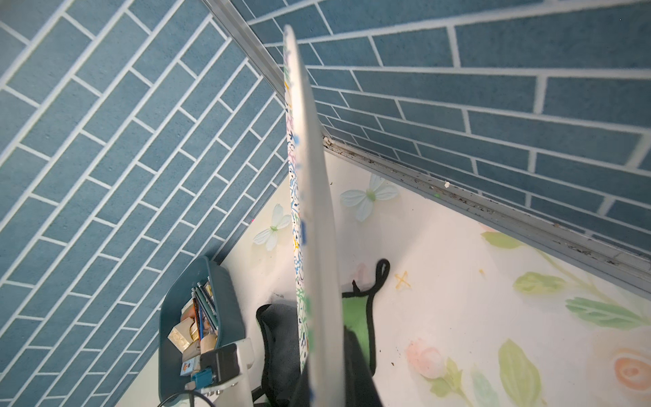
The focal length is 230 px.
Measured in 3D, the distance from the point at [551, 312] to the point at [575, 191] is 11.7 centimetres.
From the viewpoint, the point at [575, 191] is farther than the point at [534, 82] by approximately 5.6 centimetres.
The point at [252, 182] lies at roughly 58.1 centimetres from the camera.
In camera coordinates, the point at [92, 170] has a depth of 39.9 centimetres.
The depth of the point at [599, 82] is 14.7 centimetres.
